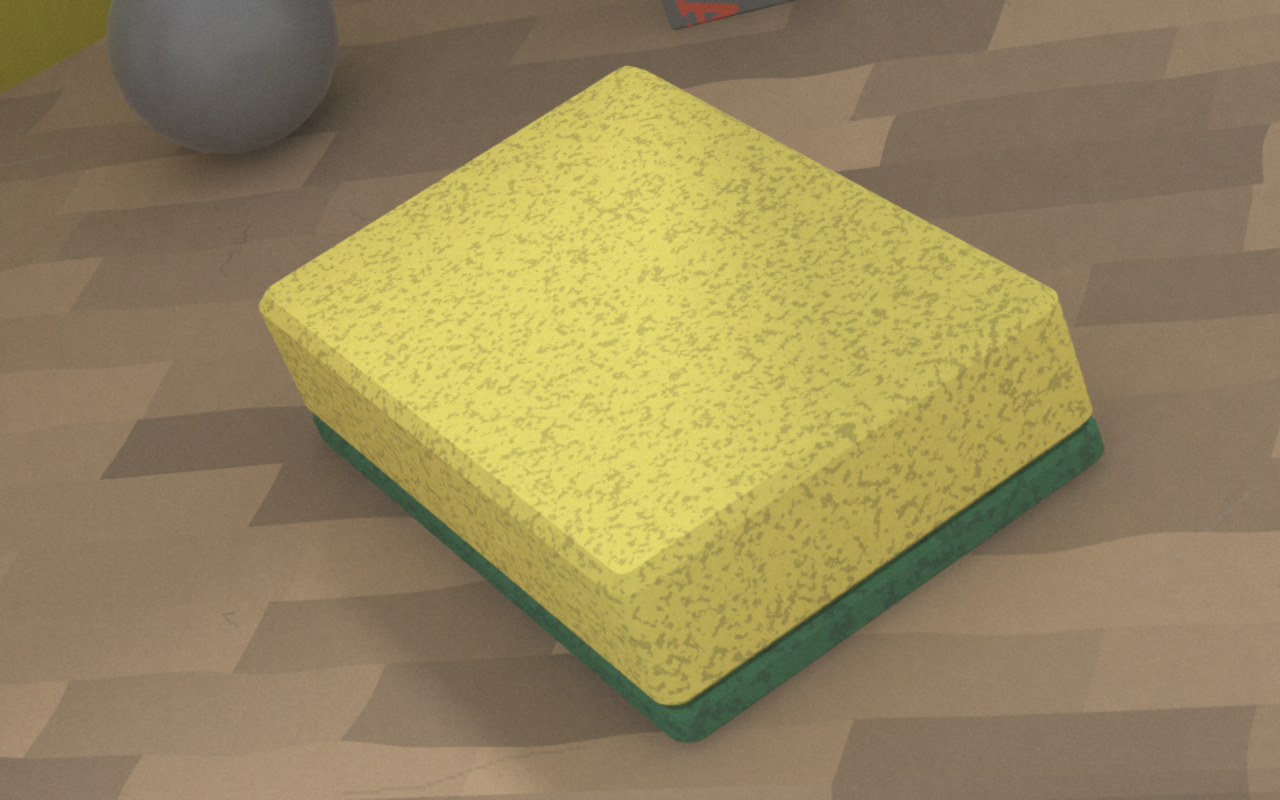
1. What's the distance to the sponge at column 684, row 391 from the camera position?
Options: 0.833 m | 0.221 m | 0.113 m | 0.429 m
0.429 m
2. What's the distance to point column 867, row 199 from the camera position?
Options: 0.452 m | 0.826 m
0.452 m
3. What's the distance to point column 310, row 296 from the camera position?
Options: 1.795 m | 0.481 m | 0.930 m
0.481 m
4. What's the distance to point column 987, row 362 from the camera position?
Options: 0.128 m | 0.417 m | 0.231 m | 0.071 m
0.417 m
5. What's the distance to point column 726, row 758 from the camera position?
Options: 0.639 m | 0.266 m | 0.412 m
0.412 m
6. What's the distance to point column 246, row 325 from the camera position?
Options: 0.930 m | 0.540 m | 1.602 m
0.540 m
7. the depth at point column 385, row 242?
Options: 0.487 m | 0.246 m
0.487 m
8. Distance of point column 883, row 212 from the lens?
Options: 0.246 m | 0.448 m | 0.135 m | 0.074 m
0.448 m
